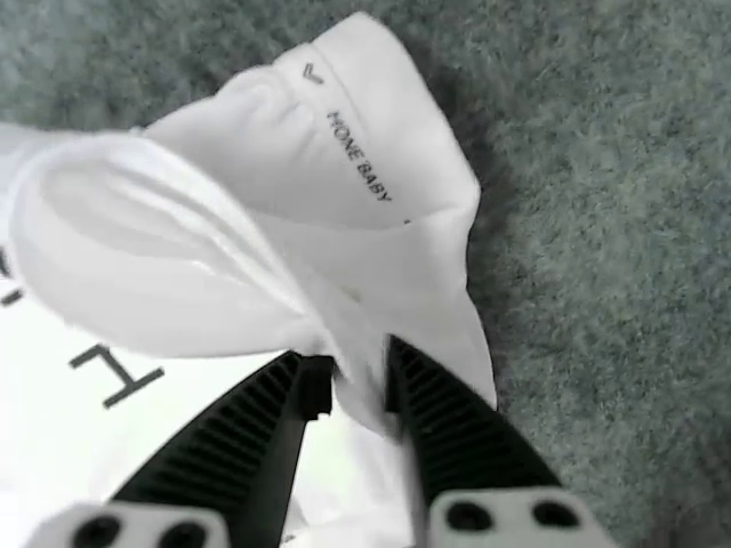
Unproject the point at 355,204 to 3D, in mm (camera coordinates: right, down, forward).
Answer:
(1, -18, 152)

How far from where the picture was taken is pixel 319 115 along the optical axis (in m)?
0.15

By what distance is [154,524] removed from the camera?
7.2cm

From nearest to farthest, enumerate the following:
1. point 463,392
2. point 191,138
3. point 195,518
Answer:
point 195,518
point 463,392
point 191,138

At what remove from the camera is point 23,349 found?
0.16 m

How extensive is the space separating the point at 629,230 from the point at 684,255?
0.066ft

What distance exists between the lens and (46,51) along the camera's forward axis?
14.1 centimetres

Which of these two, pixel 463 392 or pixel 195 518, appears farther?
pixel 463 392

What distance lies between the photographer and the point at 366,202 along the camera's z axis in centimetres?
15.2

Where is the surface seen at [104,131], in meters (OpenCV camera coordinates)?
(-0.069, -0.038, 0.146)

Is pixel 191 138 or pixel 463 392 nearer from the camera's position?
pixel 463 392

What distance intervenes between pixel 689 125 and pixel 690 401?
91 millimetres

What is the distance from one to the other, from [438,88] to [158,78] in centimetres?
7.7

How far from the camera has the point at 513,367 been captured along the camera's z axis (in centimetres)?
17.0

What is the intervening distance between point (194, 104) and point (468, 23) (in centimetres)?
7.9

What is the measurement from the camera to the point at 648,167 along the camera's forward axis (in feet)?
0.51

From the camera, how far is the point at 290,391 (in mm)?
109

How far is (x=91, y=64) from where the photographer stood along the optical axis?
0.14 meters

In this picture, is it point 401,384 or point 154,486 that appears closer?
point 154,486

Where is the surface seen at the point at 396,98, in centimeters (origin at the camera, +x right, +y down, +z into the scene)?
(1.3, -4.8, 14.7)

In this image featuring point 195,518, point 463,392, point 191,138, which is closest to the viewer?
point 195,518

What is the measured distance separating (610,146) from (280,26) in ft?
0.33

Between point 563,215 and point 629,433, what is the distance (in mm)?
81
